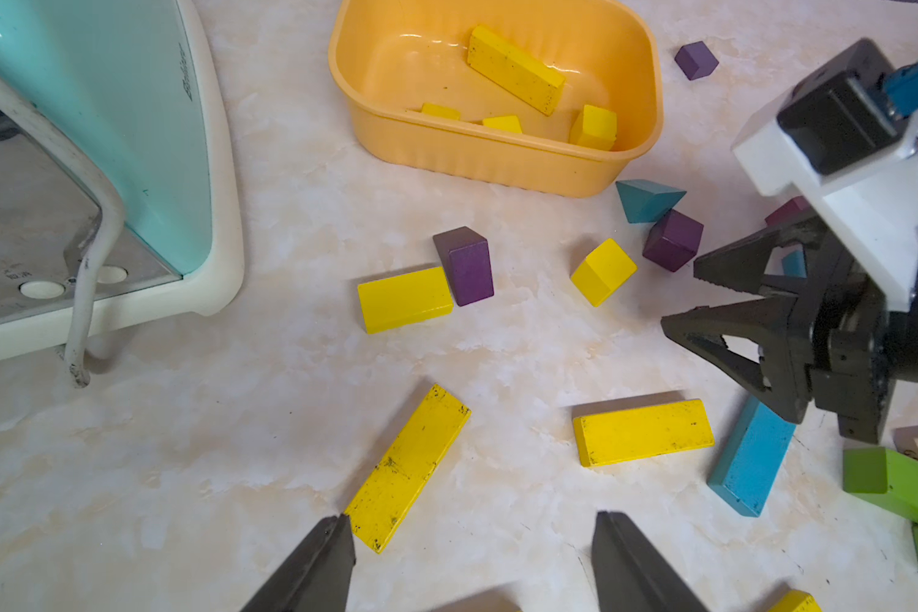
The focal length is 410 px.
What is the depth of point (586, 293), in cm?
31.2
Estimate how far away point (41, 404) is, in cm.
23.8
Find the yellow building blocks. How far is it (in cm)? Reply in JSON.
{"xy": [515, 70], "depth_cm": 35.4}
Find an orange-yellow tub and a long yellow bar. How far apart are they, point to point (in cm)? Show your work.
Orange-yellow tub: at (481, 159), depth ~ 30.5 cm
Long yellow bar: at (407, 467), depth ~ 24.2 cm
Offset across the image ~ 19.6 cm
Depth offset = 30.5 - 24.2 = 6.3 cm
Total distance = sqrt(offset across the image**2 + depth offset**2) = sqrt(19.6**2 + 6.3**2) = 20.6 cm
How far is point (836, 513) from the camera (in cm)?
28.5
